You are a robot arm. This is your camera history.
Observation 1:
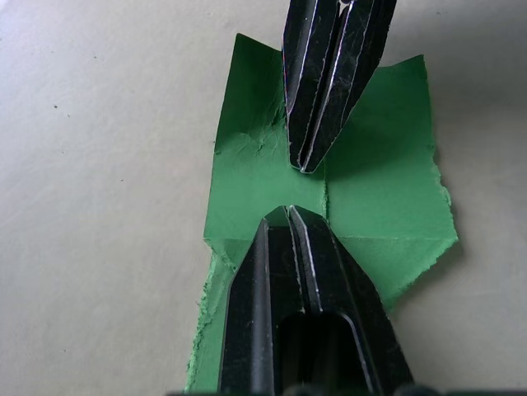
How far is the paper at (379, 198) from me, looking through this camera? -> The paper at (379, 198) lies at roughly 0.103 m from the camera.
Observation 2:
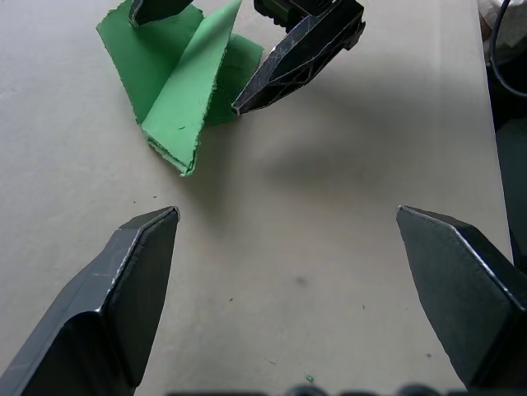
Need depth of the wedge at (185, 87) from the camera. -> The distance from the camera to the wedge at (185, 87) is 0.158 m.
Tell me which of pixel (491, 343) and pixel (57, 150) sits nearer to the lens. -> Weighing pixel (491, 343) against pixel (57, 150) for camera distance, the nearer is pixel (491, 343).
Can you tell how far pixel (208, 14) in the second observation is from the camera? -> Measured from the camera, pixel (208, 14) in the second observation is 0.214 m away.
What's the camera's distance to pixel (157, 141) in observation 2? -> From the lens, pixel (157, 141) in observation 2 is about 0.143 m away.
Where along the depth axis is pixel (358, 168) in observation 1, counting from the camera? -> In camera coordinates, pixel (358, 168) in observation 1 has a depth of 0.109 m.
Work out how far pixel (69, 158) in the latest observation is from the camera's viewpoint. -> Pixel (69, 158) in the latest observation is at a depth of 0.135 m.
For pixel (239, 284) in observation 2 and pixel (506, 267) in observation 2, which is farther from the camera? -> Given pixel (239, 284) in observation 2 and pixel (506, 267) in observation 2, the farther one from the lens is pixel (239, 284) in observation 2.
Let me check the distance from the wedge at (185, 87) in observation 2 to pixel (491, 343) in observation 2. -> From the wedge at (185, 87) in observation 2 to pixel (491, 343) in observation 2 it is 0.151 m.
